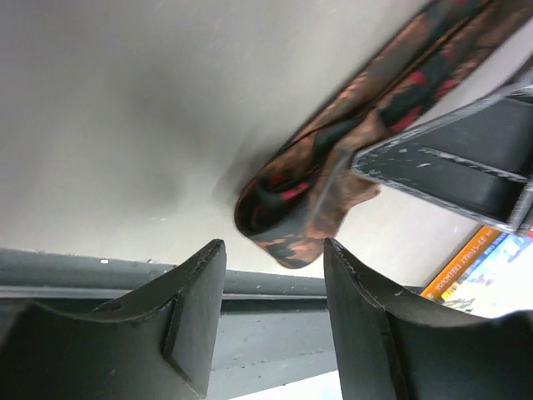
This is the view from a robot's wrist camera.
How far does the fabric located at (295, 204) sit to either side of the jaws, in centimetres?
1.1cm right
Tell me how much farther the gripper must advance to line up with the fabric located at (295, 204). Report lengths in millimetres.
Roughly 22mm
